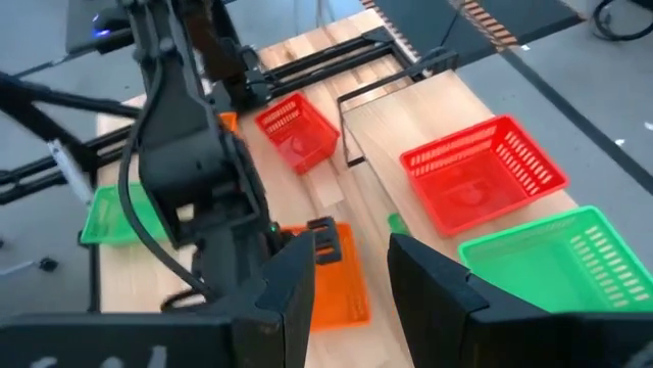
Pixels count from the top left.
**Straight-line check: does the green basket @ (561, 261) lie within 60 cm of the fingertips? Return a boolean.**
true

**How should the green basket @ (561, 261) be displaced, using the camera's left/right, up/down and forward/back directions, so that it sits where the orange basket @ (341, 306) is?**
25.3 cm to the left, 9.8 cm down and 12.6 cm forward

